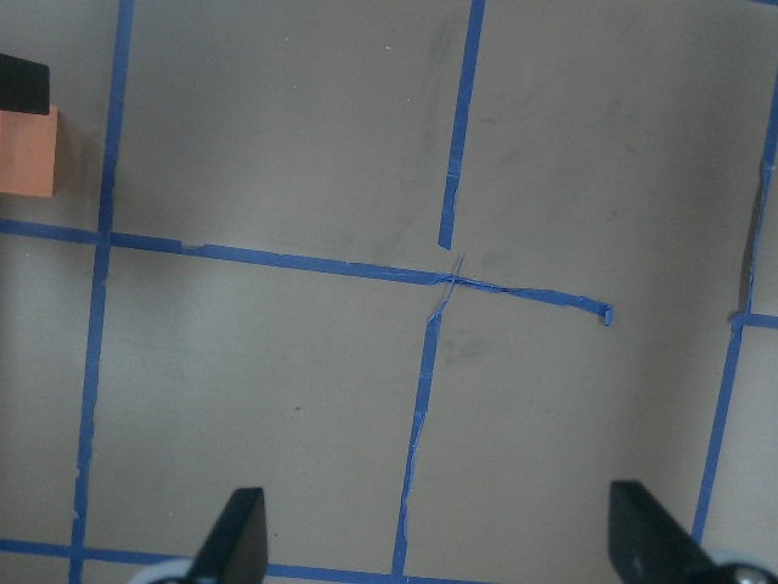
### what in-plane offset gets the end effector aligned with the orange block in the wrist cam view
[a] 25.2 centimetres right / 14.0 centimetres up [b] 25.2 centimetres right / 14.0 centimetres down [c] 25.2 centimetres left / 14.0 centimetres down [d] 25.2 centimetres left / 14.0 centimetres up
d

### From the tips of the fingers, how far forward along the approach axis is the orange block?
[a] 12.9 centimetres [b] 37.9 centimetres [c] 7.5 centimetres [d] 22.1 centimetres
d

